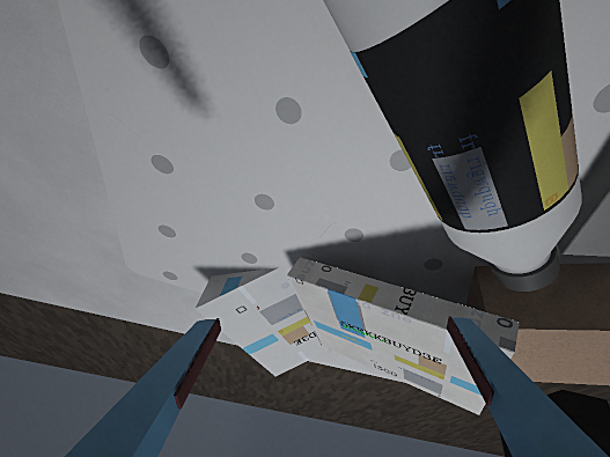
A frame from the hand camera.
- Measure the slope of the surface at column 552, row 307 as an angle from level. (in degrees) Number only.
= 90
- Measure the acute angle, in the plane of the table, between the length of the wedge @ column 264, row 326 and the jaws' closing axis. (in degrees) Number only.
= 72
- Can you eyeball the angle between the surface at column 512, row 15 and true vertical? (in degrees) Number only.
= 61
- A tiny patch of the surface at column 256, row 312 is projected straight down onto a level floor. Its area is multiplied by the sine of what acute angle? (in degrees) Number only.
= 64
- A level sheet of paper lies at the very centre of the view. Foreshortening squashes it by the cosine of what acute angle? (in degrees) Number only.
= 45
